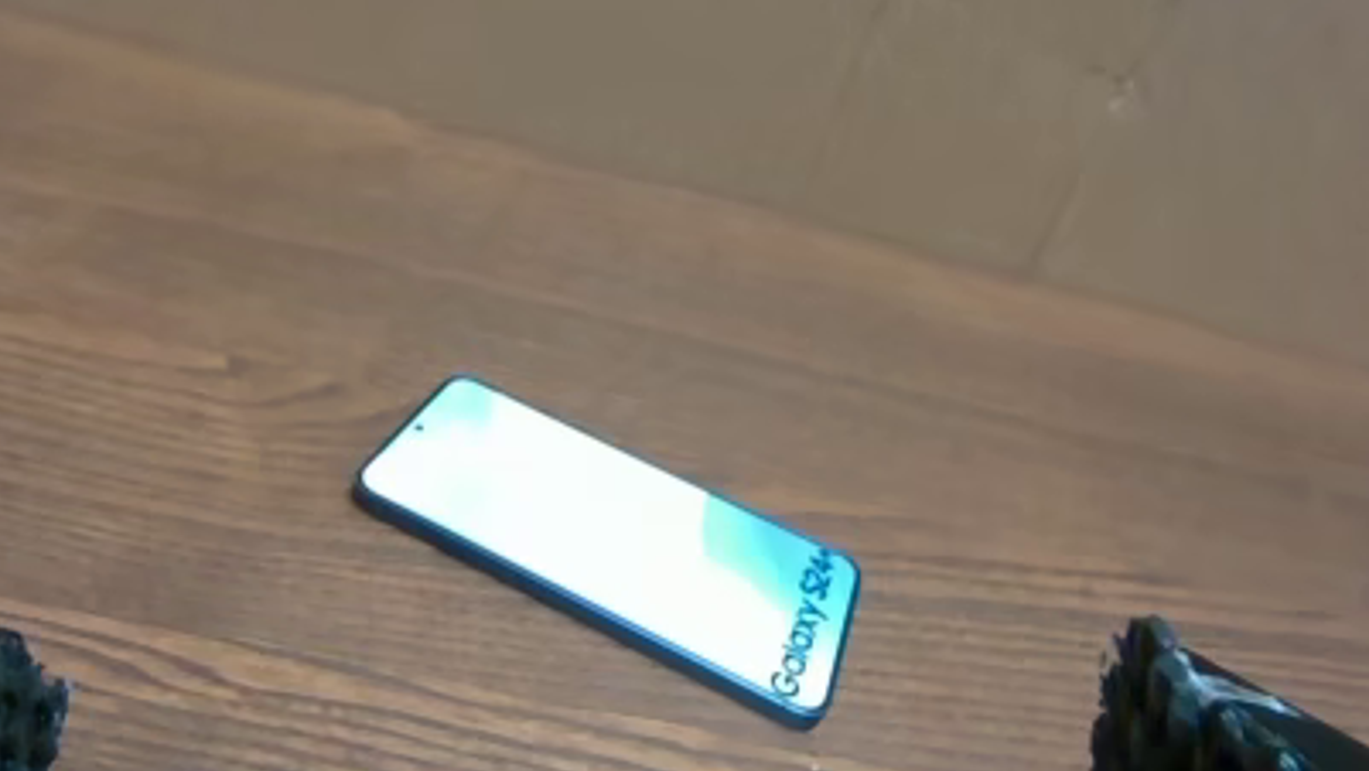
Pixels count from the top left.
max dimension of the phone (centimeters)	16
